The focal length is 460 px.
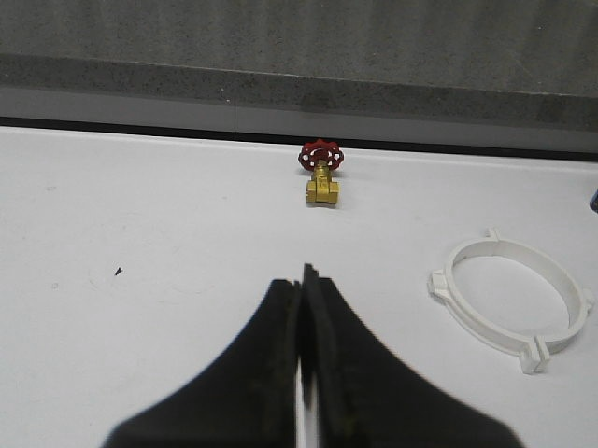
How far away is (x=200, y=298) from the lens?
395 mm

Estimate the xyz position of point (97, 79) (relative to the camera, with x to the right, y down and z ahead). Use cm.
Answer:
(-23.4, -14.3, 53.4)

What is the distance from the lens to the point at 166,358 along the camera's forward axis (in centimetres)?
34.9

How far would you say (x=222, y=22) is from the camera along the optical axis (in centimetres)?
63.6

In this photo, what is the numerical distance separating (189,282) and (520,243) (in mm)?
323

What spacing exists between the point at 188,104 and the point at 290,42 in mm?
160

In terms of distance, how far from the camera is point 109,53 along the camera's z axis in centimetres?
53.2

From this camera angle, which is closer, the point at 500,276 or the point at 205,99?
the point at 500,276

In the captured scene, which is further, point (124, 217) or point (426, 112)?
point (426, 112)

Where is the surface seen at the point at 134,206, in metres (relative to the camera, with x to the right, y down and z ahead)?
(-0.172, 0.004, 0.477)

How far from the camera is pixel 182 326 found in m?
0.372

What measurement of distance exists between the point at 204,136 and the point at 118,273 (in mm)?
238

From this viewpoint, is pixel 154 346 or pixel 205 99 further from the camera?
pixel 205 99

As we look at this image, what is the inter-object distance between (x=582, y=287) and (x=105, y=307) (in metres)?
0.431

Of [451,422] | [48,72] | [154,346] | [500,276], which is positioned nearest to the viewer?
[451,422]

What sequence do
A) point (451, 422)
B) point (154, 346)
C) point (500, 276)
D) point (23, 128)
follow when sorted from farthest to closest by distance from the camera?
1. point (23, 128)
2. point (500, 276)
3. point (154, 346)
4. point (451, 422)

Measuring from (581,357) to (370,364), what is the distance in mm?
383

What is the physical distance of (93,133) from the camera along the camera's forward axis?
0.576m

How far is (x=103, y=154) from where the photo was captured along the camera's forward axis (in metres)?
0.543

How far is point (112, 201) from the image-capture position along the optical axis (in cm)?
48.2

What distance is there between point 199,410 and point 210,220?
415 millimetres

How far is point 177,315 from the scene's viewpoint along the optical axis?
1.245ft

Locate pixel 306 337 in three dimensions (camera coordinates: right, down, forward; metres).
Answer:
(0.002, 0.033, 0.111)
